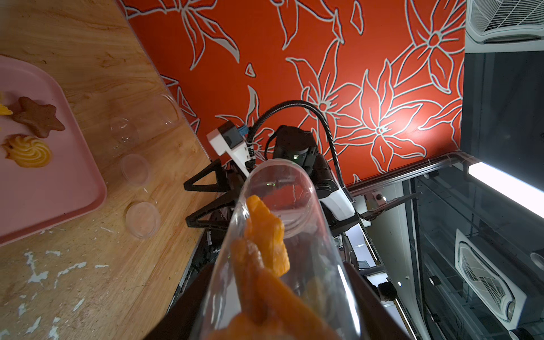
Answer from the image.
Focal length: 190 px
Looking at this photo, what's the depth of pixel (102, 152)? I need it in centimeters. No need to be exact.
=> 34 centimeters
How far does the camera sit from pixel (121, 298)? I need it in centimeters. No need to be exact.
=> 30 centimeters
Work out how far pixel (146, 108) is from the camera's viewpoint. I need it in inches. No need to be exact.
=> 19 inches
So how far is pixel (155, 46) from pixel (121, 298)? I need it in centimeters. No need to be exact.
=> 66 centimeters
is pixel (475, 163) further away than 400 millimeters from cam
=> yes
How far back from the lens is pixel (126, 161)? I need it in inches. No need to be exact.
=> 15 inches
